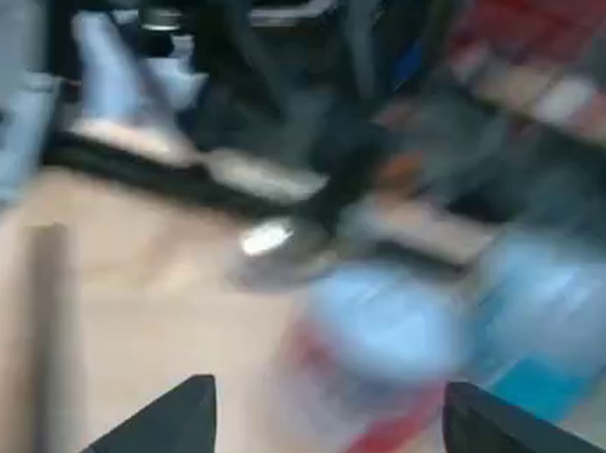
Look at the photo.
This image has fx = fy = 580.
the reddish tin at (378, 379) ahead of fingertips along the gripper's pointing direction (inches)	4.9
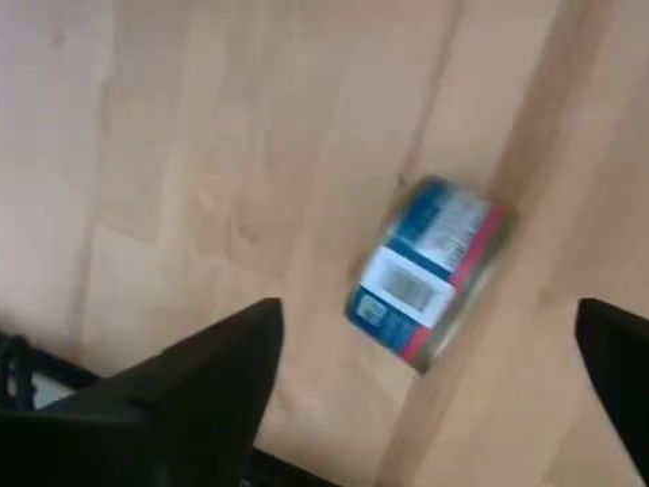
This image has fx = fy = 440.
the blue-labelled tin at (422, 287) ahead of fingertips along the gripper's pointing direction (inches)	2.7
